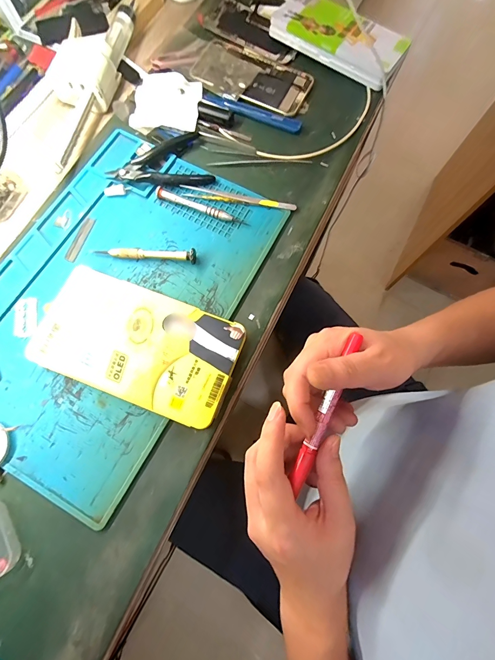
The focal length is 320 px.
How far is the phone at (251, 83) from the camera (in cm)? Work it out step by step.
Edges: (196, 62), (305, 101)
Real span parallel to the image plane ~ 15.7 cm
Span in pixels = sqrt((305 - 196)**2 + (101 - 62)**2) = 116 px
Depth = focal length * real span / span in pixels = 320 * 15.7 / 116 = 43.3 cm
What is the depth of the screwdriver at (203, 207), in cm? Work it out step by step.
Edges: (156, 191), (242, 223)
Real span parallel to the image plane ~ 10.7 cm
Span in pixels = sqrt((242 - 156)**2 + (223 - 191)**2) = 92 px
Depth = focal length * real span / span in pixels = 320 * 10.7 / 92 = 37.2 cm
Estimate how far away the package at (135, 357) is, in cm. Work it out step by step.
Edges: (47, 309), (228, 382)
Real span parallel to the image plane ~ 19.5 cm
Span in pixels = sqrt((228 - 47)**2 + (382 - 309)**2) = 195 px
Depth = focal length * real span / span in pixels = 320 * 19.5 / 195 = 32.0 cm
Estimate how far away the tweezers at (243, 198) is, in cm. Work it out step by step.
Edges: (179, 187), (296, 206)
Real span parallel to the image plane ~ 14.0 cm
Span in pixels = sqrt((296 - 179)**2 + (206 - 187)**2) = 119 px
Depth = focal length * real span / span in pixels = 320 * 14.0 / 119 = 37.6 cm
